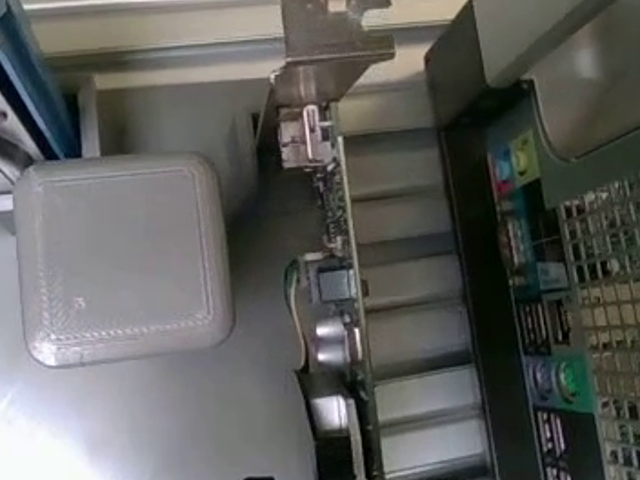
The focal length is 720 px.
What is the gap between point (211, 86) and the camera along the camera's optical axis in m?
0.251

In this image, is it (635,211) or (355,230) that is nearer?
(635,211)

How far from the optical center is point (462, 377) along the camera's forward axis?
0.836 feet

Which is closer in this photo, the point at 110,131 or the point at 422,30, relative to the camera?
the point at 110,131

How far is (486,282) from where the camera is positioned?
0.815ft

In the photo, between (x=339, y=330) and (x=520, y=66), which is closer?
(x=339, y=330)

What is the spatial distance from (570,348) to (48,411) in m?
0.161

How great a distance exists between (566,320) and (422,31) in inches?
4.88

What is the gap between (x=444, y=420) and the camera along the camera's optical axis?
9.91 inches

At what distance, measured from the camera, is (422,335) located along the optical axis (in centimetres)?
25.5

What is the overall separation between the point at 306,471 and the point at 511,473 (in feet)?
0.226

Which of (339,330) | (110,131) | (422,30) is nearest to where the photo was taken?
(339,330)

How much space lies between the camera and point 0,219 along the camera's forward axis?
0.227m

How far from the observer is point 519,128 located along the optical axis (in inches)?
9.02

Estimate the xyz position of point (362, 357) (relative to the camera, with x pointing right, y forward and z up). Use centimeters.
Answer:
(0.9, 16.1, -2.6)

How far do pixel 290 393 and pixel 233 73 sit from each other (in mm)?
115

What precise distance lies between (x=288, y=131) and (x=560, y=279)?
9.7 centimetres

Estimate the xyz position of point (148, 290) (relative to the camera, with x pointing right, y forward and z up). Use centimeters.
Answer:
(-2.4, 9.8, -0.7)

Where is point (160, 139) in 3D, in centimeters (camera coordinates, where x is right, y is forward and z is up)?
(-5.4, 24.3, 3.4)

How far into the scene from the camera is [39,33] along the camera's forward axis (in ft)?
0.816

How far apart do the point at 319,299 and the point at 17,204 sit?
0.085m

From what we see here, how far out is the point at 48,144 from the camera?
0.589 ft

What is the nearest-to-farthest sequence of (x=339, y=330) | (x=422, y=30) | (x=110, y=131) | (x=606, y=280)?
(x=339, y=330), (x=606, y=280), (x=110, y=131), (x=422, y=30)
